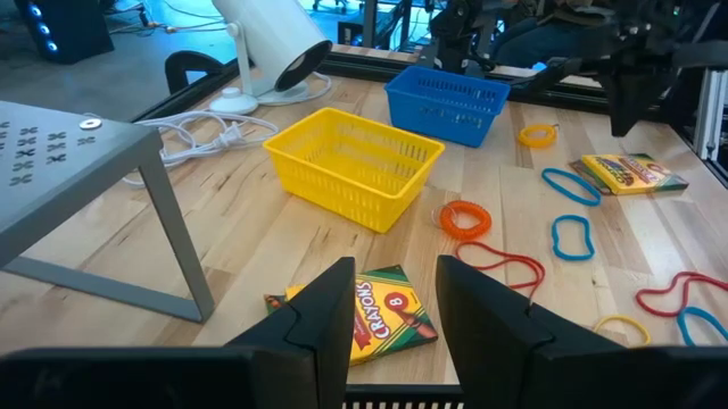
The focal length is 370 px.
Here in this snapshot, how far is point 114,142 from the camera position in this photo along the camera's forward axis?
0.553 ft

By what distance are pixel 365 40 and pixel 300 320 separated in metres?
2.066

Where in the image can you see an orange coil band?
(463, 218)

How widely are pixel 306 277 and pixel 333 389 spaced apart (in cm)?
24.2

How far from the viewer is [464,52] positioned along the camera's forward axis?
1.975ft

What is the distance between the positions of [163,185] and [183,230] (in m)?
0.036

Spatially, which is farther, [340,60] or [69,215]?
[340,60]

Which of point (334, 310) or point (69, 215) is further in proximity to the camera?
point (69, 215)

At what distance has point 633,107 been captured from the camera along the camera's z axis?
1.422 feet

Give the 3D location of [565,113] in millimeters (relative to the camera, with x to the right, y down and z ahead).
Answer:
(326, -155, 597)

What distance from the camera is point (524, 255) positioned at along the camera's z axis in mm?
342

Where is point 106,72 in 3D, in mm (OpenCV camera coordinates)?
(-1999, -1047, 2801)

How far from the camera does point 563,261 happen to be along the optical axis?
0.338m

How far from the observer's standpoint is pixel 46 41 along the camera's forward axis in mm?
2770

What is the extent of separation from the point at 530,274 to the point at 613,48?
0.274 m

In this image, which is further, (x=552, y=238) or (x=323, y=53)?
(x=323, y=53)

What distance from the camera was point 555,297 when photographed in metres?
0.306

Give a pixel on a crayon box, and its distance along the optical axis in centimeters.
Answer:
[381,318], 26.8 centimeters

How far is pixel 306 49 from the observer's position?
49.7 cm
